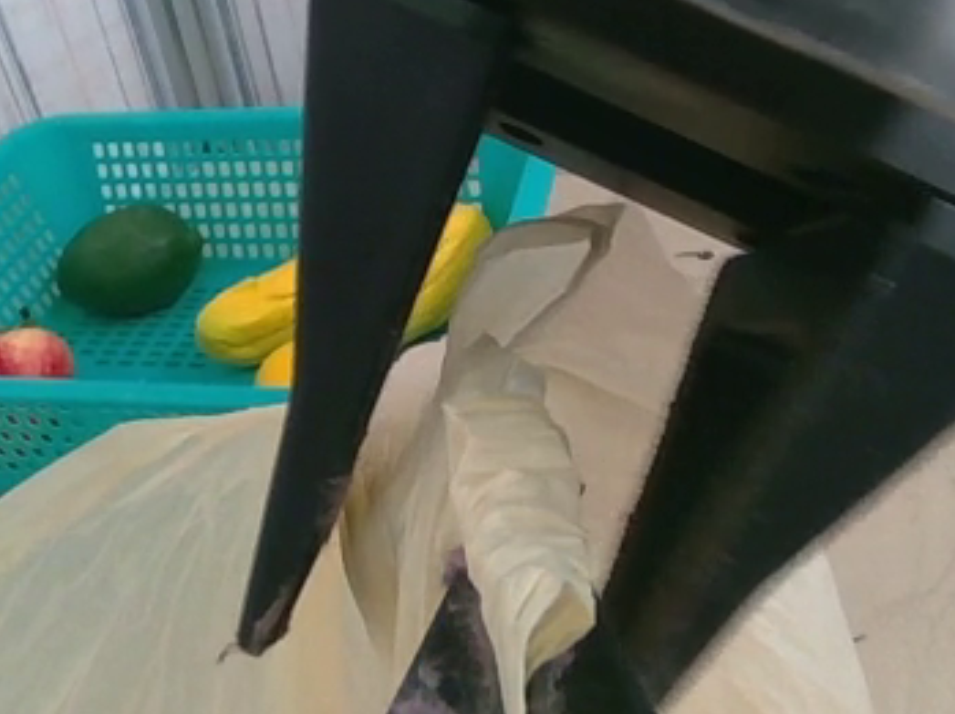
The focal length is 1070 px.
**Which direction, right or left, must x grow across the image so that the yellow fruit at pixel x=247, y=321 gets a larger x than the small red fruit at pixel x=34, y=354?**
Right.

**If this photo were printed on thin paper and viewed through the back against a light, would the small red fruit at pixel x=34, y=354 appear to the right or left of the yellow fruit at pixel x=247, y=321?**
Right.

